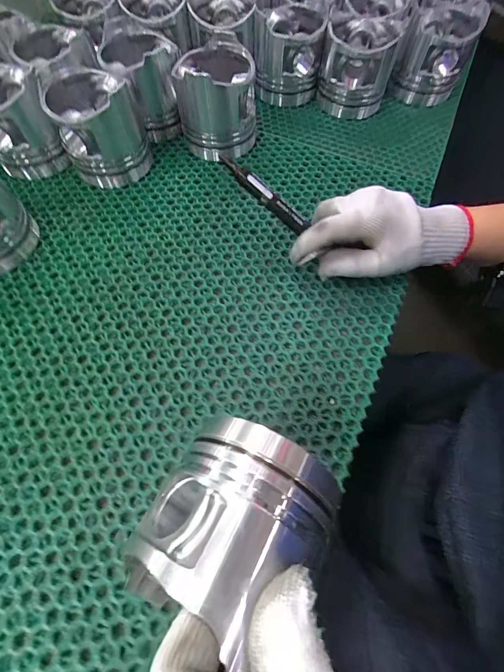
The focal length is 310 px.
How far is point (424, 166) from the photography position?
389 millimetres

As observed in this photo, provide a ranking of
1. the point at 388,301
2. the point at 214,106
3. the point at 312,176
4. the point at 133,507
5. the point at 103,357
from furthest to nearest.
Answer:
the point at 312,176, the point at 214,106, the point at 388,301, the point at 103,357, the point at 133,507

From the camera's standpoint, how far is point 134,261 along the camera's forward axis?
1.041 feet

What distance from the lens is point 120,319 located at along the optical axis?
28.9 cm

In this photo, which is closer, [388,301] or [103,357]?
[103,357]

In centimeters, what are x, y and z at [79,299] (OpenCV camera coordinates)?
(-16.5, -3.5, 29.7)

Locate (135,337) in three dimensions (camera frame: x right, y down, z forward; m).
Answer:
(-0.105, 0.002, 0.281)

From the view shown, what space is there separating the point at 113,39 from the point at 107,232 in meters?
0.214

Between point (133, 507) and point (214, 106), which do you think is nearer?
point (133, 507)

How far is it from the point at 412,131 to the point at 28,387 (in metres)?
0.536

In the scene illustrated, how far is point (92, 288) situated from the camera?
30.3 cm

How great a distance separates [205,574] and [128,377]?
0.178 metres

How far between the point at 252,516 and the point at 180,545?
32 millimetres

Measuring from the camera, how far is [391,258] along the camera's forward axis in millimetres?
269

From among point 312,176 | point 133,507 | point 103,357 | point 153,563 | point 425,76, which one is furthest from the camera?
point 425,76

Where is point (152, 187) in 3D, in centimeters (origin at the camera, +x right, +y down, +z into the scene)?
(-11.5, -17.2, 36.0)

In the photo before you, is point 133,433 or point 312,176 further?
point 312,176

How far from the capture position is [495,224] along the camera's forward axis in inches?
11.18

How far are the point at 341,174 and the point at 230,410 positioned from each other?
1.008 ft

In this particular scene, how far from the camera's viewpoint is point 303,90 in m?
0.420

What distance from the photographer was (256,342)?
0.924 feet

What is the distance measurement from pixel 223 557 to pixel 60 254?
1.048ft

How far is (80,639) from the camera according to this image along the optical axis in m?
0.195
